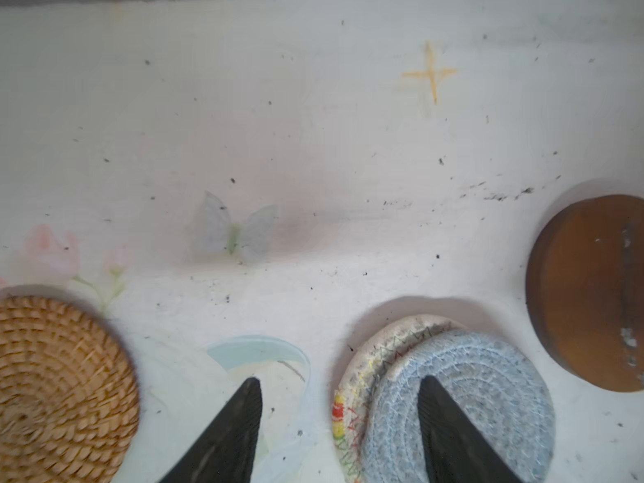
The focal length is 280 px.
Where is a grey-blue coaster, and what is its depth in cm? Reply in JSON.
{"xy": [487, 375], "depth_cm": 15.2}
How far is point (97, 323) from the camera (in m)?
0.143
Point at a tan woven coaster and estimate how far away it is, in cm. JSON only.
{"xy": [46, 376], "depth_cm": 13.9}
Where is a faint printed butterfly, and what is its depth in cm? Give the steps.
Pixel: (246, 238)
Opposite edges: (204, 221), (269, 235)
Apparent span = √((269 − 204)² + (235 − 221)²) = 66 px
Real span ≈ 3.6 cm
Distance from the camera = focal length × real span / apparent span = 280 × 3.6 / 66 = 15.3 cm
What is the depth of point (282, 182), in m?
0.158
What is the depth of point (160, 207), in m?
0.151
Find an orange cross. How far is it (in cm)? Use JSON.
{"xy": [435, 76], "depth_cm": 17.1}
